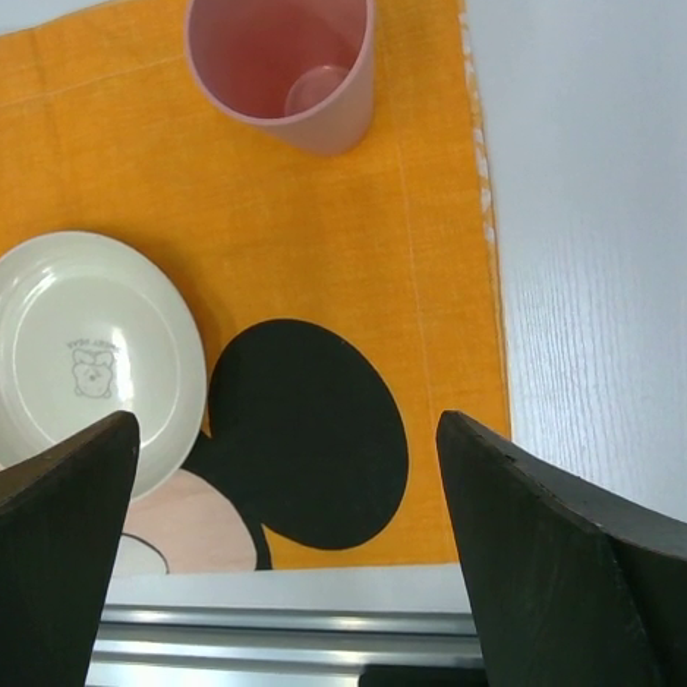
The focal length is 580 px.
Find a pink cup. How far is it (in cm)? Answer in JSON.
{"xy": [279, 53], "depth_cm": 34.0}
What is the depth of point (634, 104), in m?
0.33
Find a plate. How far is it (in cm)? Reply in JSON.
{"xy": [76, 334], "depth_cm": 42.4}
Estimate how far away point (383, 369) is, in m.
0.38
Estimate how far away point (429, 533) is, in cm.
38.3
